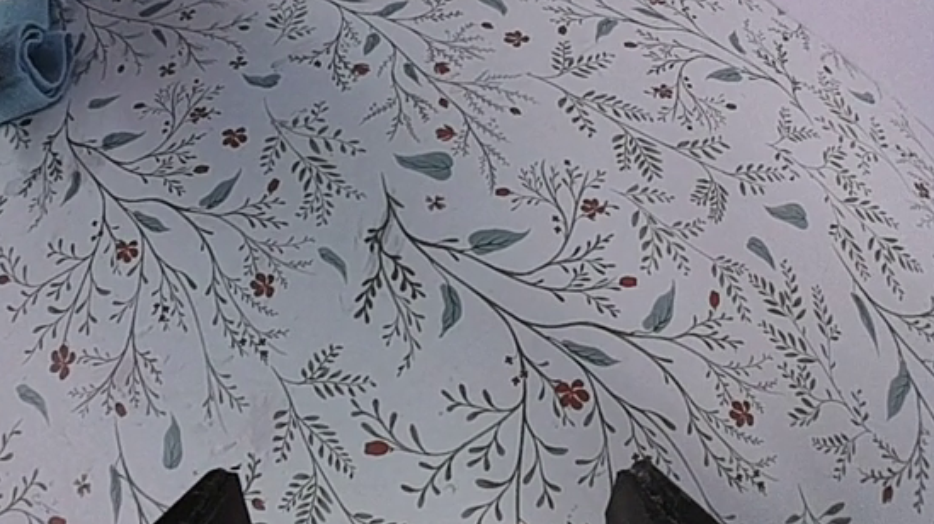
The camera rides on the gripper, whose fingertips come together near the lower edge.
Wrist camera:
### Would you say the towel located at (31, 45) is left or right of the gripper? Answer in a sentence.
For alignment with the towel located at (31, 45), the direction of travel is left.

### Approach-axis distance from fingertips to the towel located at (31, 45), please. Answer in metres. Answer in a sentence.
The along-axis distance from the fingertips to the towel located at (31, 45) works out to 0.301 metres.

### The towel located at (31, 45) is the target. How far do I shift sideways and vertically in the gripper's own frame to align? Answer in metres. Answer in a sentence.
In the end effector's frame, pointing the fingers straight at the towel located at (31, 45) calls for a shift of 0.284 metres left and 0.043 metres up.

